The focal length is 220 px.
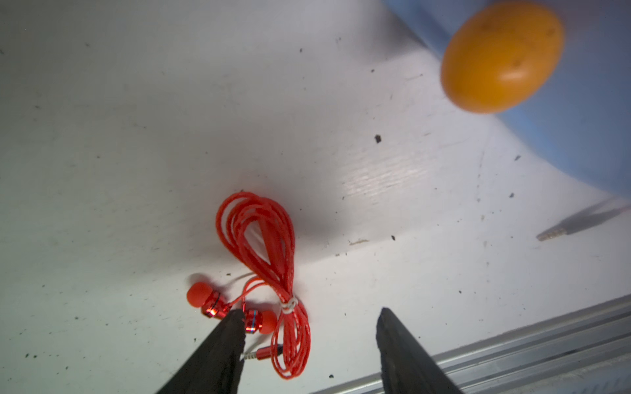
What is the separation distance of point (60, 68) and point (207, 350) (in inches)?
4.14

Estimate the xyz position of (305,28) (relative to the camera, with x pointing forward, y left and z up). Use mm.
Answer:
(81, 2, 57)

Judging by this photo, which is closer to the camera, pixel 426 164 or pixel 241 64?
pixel 241 64

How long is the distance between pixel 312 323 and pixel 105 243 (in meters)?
0.12

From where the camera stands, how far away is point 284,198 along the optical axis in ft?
0.35

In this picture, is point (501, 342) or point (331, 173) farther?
point (501, 342)

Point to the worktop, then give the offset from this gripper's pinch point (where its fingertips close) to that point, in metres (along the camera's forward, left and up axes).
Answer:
(136, 137), offset (-0.006, 0.071, 0.072)

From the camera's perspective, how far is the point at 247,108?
3.51 inches

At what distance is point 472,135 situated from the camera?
0.10 metres

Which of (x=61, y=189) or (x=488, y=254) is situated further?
(x=488, y=254)

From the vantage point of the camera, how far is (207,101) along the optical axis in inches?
3.42

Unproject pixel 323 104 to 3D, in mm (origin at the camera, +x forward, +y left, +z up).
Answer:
(91, -5, 35)

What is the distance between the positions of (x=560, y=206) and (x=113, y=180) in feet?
0.75

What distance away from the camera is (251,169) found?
3.89 inches

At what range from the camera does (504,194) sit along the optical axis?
0.389 feet

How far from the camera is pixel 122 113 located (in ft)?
0.28

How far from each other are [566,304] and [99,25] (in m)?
0.30

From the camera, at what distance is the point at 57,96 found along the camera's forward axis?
0.08 metres
